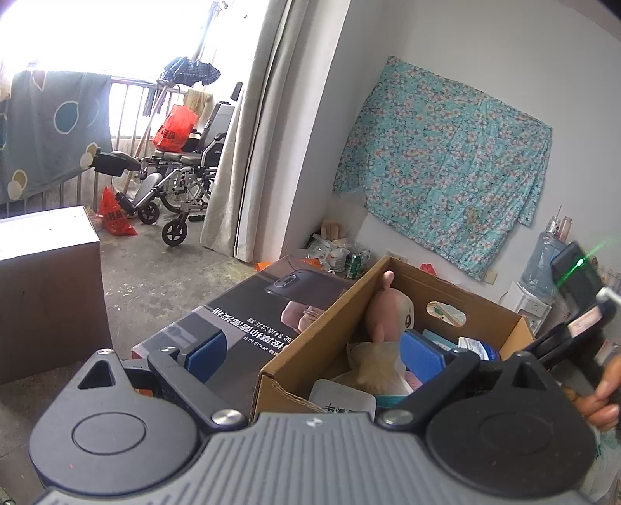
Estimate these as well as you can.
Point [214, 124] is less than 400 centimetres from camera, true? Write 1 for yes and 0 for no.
1
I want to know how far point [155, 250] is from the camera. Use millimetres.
Point [155, 250] sits about 1451 millimetres away.
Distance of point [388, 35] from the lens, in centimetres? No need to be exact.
I'd say 160 centimetres.
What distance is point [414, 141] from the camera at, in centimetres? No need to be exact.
Its depth is about 182 centimetres.
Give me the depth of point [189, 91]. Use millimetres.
1806 millimetres.
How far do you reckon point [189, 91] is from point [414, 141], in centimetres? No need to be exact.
The distance is about 171 centimetres.
